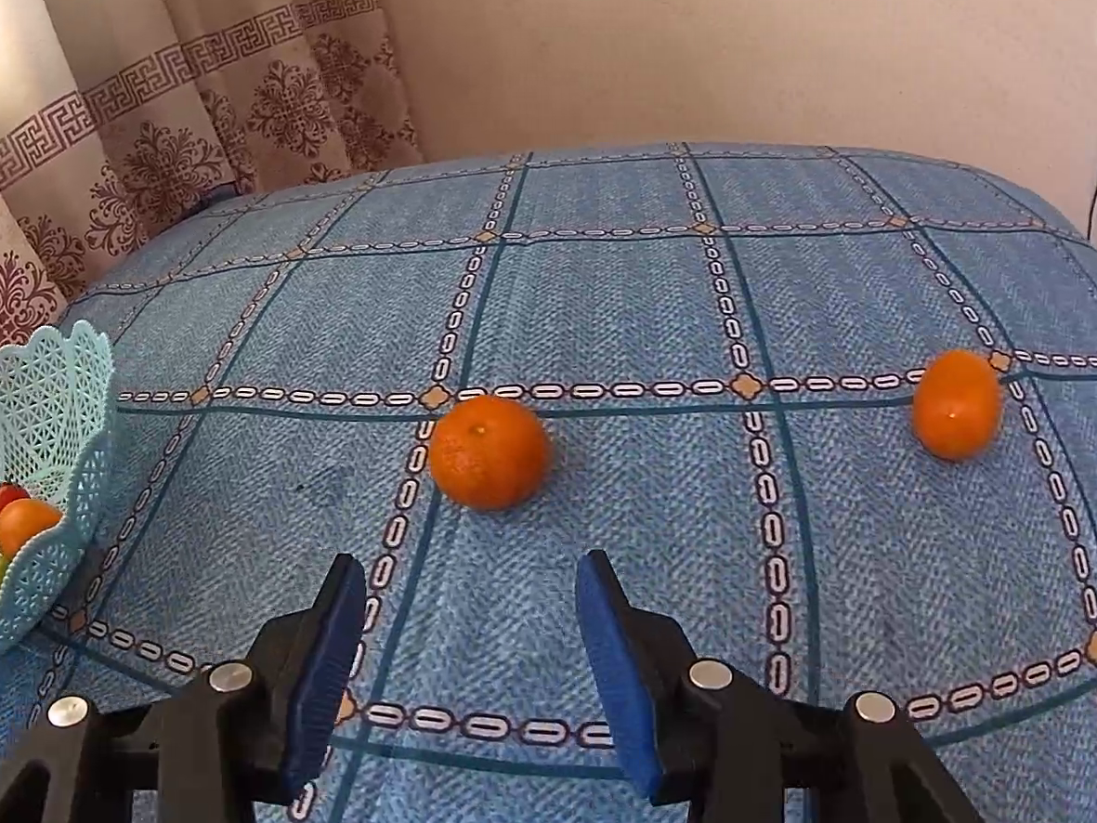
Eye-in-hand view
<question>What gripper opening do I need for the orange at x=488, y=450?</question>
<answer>approximately 1.5 in</answer>
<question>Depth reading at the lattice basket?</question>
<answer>approximately 10.5 in</answer>
